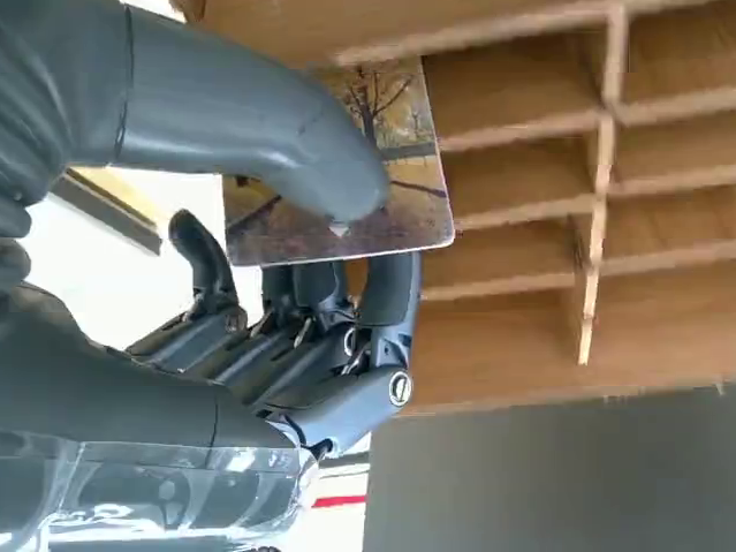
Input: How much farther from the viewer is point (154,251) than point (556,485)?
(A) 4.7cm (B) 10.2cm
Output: (A)
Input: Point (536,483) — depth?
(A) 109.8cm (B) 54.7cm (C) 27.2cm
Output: (C)
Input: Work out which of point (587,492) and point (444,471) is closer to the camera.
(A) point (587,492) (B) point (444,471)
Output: (A)
